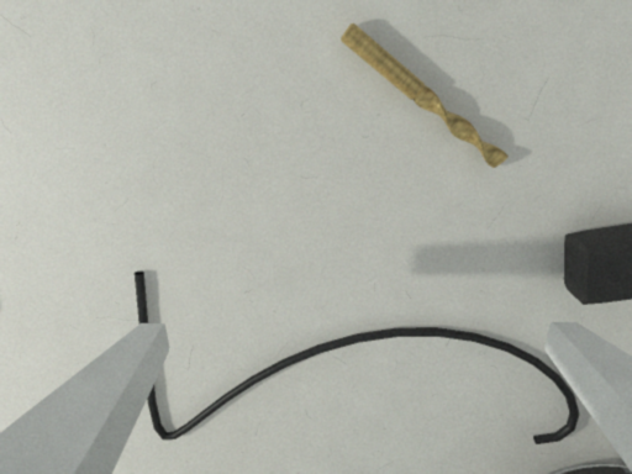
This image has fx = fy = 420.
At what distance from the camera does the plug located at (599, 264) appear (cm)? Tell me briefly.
Depth: 12.8 centimeters.
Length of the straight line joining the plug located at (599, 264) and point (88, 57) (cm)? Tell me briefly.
approx 16.8 centimeters
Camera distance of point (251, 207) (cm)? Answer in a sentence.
Its depth is about 14.3 centimeters.
